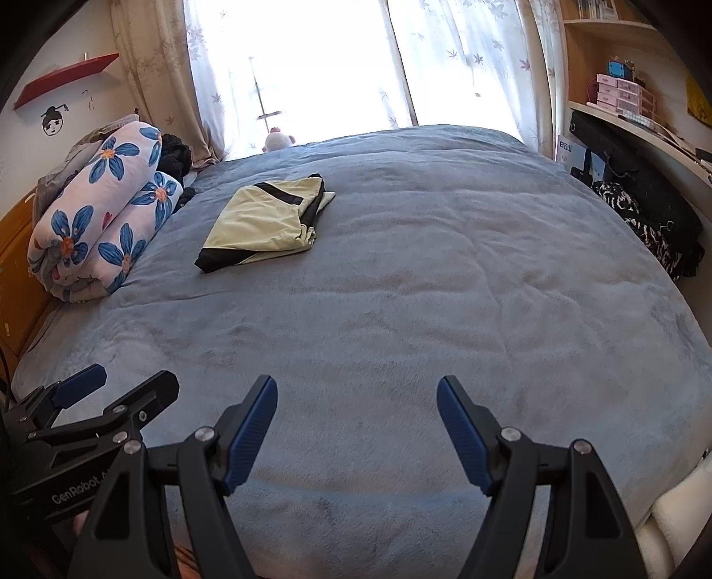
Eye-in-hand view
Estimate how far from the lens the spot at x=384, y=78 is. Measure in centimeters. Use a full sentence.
Relative to the camera, the spot at x=384, y=78 sits at a depth of 94cm.
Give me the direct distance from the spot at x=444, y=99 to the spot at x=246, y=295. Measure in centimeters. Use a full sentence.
The distance from the spot at x=444, y=99 to the spot at x=246, y=295 is 128cm.
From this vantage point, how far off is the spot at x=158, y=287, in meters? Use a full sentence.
The range from the camera to the spot at x=158, y=287 is 0.53m.
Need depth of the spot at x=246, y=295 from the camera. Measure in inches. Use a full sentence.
The spot at x=246, y=295 has a depth from the camera of 18in.
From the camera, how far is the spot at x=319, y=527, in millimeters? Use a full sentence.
In camera coordinates, the spot at x=319, y=527 has a depth of 190mm.
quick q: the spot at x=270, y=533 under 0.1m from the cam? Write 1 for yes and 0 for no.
0
